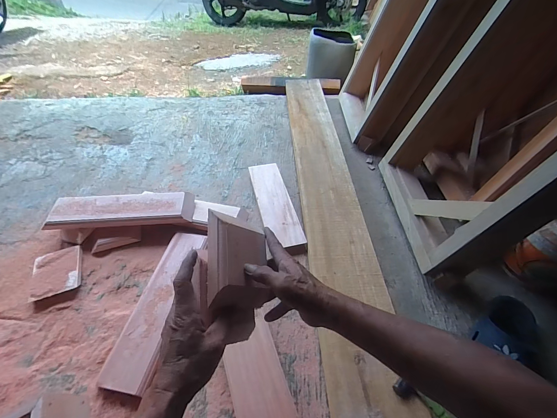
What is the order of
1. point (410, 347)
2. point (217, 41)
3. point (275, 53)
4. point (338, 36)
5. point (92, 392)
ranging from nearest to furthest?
point (410, 347), point (92, 392), point (338, 36), point (275, 53), point (217, 41)

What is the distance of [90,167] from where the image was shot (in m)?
1.095

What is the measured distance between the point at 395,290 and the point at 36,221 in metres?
1.132

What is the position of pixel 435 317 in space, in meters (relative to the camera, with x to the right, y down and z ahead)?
(0.402, 0.277, 0.708)

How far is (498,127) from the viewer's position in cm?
95.6

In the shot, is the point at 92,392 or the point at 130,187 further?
the point at 130,187

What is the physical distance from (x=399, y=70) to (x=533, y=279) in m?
0.755

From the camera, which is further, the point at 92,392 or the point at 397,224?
the point at 397,224

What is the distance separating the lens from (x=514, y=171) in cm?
72.8

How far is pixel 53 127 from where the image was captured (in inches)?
50.24

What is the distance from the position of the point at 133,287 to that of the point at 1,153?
38.01 inches

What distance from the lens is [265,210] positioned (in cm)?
91.0

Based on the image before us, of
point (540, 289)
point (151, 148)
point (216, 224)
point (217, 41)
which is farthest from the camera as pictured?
point (217, 41)

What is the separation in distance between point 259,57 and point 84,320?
2129 millimetres

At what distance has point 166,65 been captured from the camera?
6.914 feet

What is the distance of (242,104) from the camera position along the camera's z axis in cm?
141.9

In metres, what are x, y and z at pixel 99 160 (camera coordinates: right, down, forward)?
(-0.725, -0.198, 1.126)

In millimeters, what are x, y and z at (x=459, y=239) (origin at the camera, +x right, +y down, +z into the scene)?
(433, 74, 662)

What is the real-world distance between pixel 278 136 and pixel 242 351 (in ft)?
2.975

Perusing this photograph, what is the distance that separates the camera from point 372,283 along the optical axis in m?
0.727

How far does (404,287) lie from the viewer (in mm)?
754

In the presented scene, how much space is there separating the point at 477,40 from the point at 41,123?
5.659 ft

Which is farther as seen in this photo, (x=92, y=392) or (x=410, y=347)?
(x=92, y=392)
